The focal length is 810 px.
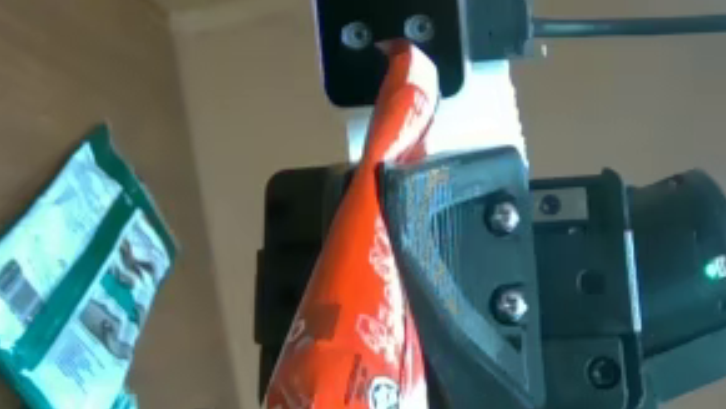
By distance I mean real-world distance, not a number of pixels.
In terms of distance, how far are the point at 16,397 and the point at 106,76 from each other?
13.12 inches

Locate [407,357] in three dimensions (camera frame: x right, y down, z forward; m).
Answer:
(0.007, 0.023, 0.122)

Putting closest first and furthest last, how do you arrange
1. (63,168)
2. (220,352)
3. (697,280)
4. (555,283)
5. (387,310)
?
(387,310)
(555,283)
(697,280)
(63,168)
(220,352)

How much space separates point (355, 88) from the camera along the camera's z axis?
225 mm

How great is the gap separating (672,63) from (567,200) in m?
0.747

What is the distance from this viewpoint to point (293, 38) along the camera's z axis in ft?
3.146

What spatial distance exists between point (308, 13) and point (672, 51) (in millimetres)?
420

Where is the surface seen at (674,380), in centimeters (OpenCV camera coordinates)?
(10.7, 6.0, 27.9)

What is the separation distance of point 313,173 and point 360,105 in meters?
0.023

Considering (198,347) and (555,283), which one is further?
(198,347)

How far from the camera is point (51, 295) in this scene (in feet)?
1.728

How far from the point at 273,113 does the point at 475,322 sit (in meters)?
0.810

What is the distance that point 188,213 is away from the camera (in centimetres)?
89.7

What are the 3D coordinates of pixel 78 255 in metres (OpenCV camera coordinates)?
(-0.201, 0.036, 0.576)

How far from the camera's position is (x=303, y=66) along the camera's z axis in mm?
958

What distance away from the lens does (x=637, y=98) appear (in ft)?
2.928

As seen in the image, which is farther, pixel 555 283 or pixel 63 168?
pixel 63 168

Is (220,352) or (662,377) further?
(220,352)

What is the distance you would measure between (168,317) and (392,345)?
69.7 centimetres

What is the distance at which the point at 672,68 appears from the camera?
2.919ft

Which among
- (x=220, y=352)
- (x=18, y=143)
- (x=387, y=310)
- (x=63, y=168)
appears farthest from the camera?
(x=220, y=352)

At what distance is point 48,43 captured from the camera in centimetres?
64.2

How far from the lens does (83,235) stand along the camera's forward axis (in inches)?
23.45
